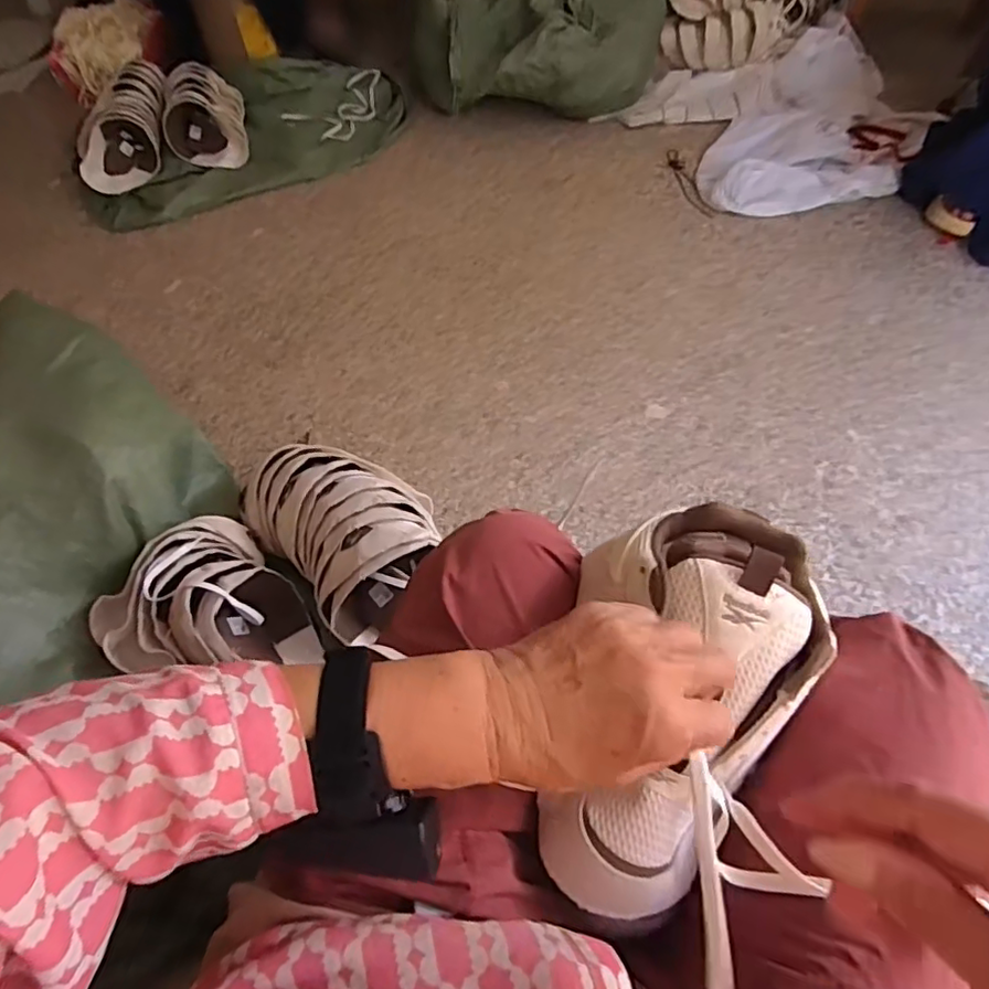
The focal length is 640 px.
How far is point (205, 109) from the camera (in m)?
1.491
